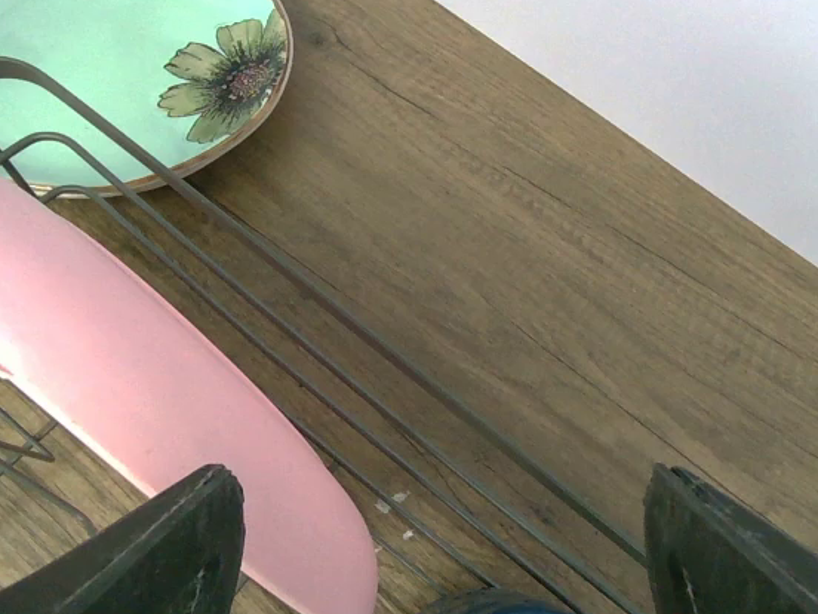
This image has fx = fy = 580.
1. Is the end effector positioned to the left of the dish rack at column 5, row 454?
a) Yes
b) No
b
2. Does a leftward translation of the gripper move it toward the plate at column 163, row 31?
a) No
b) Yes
b
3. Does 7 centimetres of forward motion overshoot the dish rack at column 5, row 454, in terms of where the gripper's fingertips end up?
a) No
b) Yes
a
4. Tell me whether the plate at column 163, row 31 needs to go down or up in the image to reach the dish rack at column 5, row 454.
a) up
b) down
b
